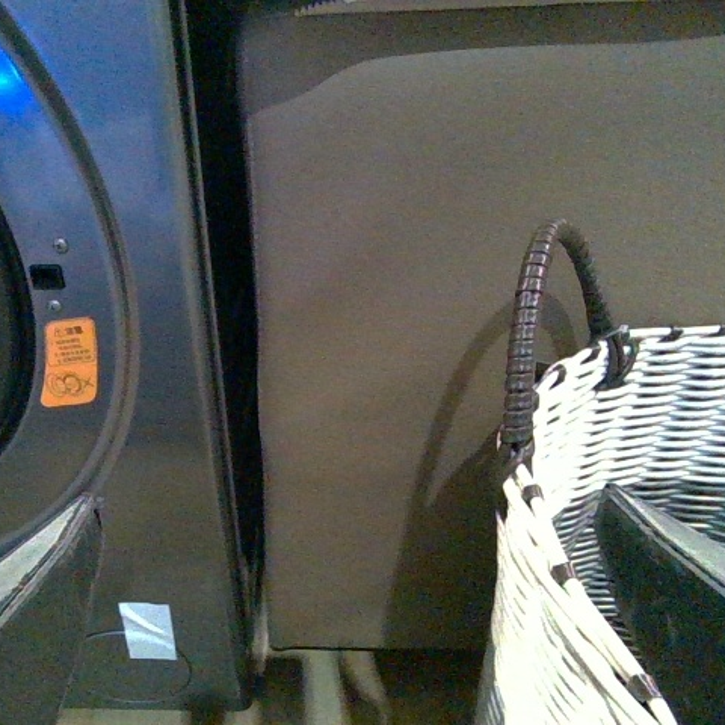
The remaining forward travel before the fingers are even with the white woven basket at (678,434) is 254 mm.
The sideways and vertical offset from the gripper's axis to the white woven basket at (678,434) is 259 mm right and 171 mm down.
